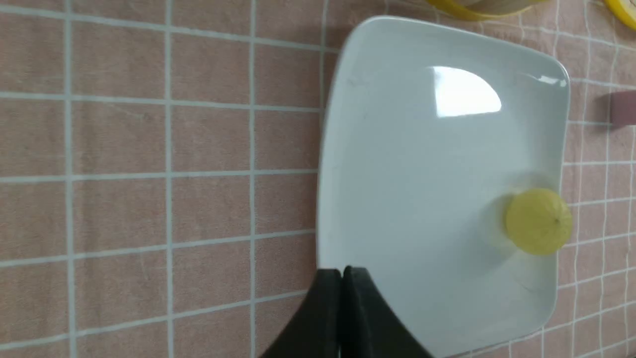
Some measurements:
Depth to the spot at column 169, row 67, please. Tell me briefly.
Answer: Along the camera's viewing axis, the spot at column 169, row 67 is 245 mm out.
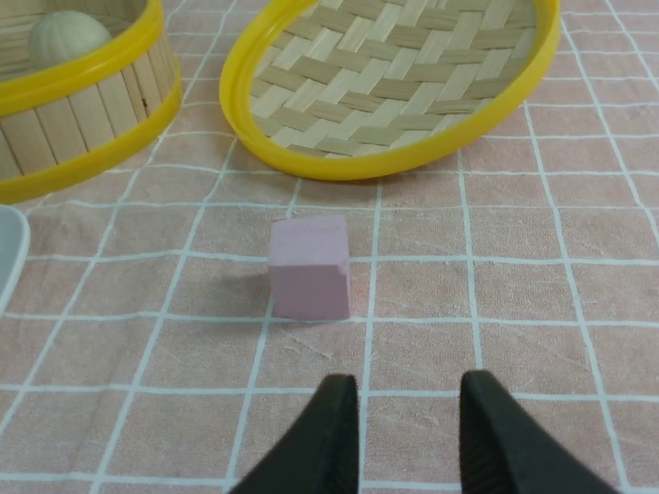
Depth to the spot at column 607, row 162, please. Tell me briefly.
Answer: Along the camera's viewing axis, the spot at column 607, row 162 is 360 mm out.
